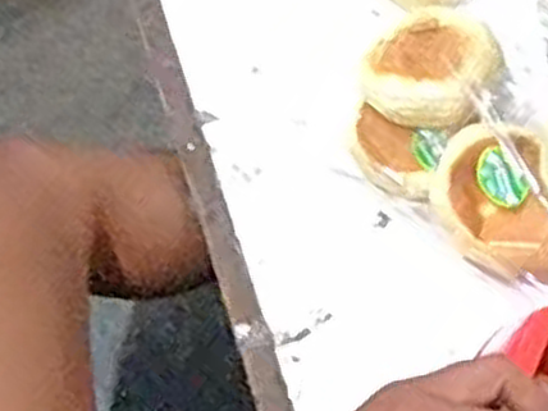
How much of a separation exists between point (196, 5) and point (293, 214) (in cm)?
17.7

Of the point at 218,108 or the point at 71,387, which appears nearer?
the point at 71,387

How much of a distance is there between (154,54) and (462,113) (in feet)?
1.491

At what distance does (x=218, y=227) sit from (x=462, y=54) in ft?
0.665

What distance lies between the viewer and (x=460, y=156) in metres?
0.605

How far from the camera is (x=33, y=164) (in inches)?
23.60

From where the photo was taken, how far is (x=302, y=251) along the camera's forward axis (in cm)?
65.9

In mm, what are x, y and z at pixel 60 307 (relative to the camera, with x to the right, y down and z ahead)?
(-126, 60, 580)

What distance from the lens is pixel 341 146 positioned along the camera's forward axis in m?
0.681

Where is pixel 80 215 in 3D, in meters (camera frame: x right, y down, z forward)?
(-0.122, 0.006, 0.609)

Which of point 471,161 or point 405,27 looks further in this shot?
point 405,27

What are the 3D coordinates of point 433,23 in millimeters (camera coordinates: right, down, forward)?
(110, -126, 649)

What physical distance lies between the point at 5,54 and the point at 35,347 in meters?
0.543

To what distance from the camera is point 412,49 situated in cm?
65.4

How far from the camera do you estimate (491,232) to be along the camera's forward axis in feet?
1.948

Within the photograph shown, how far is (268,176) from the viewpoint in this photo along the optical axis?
0.674m

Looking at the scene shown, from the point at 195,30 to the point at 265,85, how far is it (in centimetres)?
6.9

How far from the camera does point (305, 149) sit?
2.237 feet

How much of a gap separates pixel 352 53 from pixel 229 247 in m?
0.171

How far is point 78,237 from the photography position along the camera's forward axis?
0.604 metres
